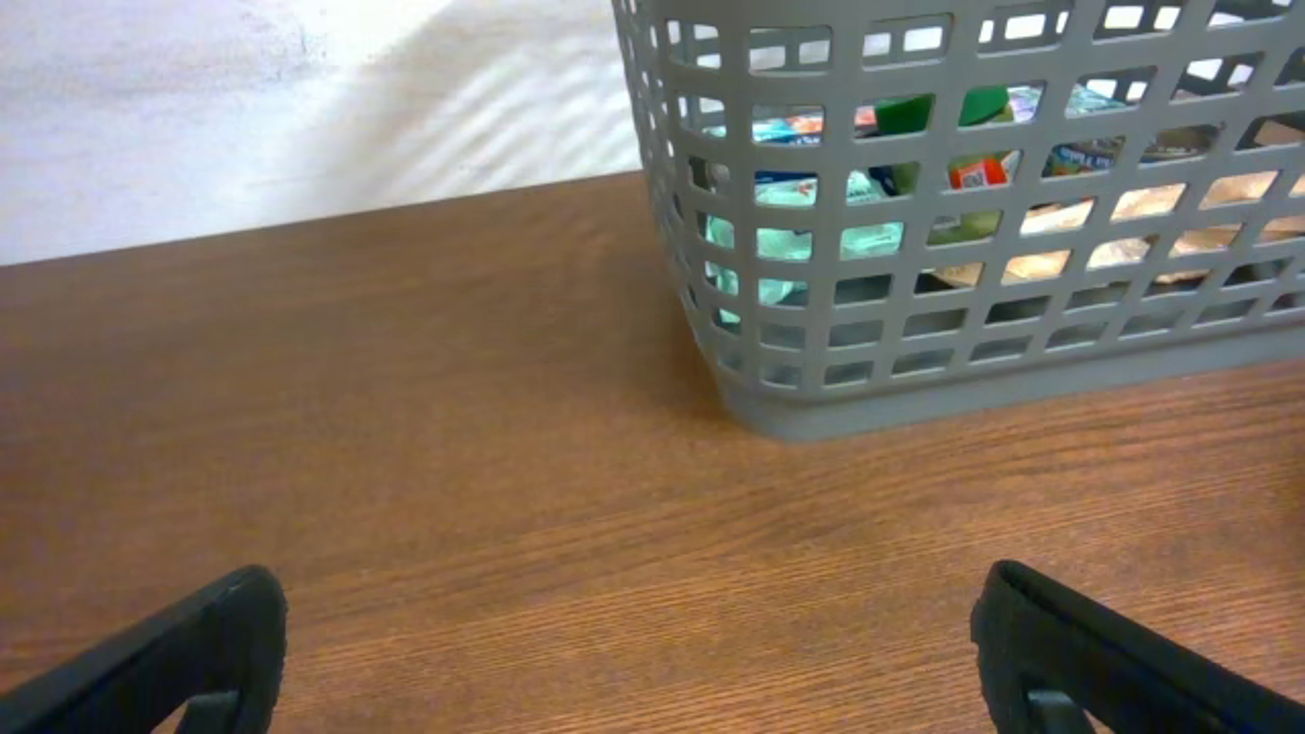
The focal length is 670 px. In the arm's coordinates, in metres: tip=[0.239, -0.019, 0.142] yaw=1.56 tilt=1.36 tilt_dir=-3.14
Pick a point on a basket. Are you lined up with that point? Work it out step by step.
Basket: pixel (949, 253)
Where the gripper would land if lowered straight down: below the image
Offset right in the image ≈ 0.111 m
Offset up in the image ≈ 0.172 m
Image right, in the arm's axes = (cos(yaw), sin(yaw)) = (cos(1.56), sin(1.56)) = (0.011, 1.000)
Image up, in the arm's axes = (-sin(yaw), cos(yaw)) = (-1.000, 0.011)
Move = offset right · image right + offset up · image up = 0.111 · (0.011, 1.000) + 0.172 · (-1.000, 0.011) = (-0.171, 0.113) m
Goal = tip + move = (0.239, -0.019) + (-0.171, 0.113) = (0.068, 0.094) m
Length of the move = √((-0.171)² + 0.113²) = 0.205 m
Lined up (within 0.02 m)? 0.205 ≥ 0.02, so no
